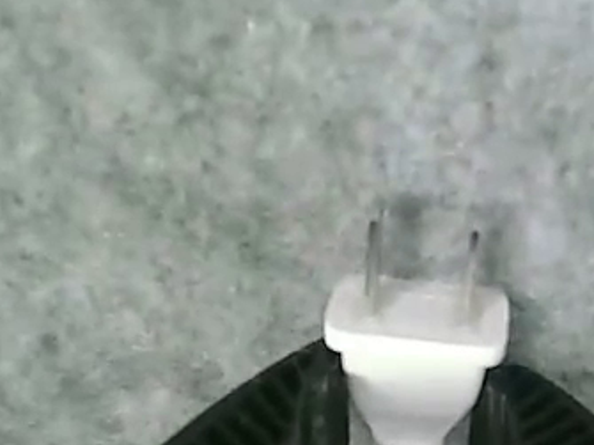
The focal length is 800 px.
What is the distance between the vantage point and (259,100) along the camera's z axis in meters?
0.123

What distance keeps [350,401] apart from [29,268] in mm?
58

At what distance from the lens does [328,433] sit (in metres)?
0.118

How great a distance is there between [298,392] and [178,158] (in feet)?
0.134

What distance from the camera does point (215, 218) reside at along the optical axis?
5.22 inches

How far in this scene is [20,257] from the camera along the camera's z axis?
0.140 m

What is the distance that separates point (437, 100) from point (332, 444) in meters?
0.054

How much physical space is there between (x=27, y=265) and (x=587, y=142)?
0.093 metres

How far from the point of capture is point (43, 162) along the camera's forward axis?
0.428 feet

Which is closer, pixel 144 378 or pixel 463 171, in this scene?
pixel 463 171

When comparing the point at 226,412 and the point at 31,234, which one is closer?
the point at 226,412

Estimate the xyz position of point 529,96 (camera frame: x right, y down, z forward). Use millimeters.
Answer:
(34, -19, 115)

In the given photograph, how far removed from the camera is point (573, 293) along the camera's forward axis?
126 mm

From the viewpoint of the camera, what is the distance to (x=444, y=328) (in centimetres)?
11.7

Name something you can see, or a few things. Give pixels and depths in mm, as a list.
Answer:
- white two-prong plug (415,327): 117 mm

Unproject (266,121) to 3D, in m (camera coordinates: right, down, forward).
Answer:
(-0.005, -0.015, 0.124)

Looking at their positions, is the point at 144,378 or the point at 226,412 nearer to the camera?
the point at 226,412

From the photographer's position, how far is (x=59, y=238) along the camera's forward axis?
13.7 cm
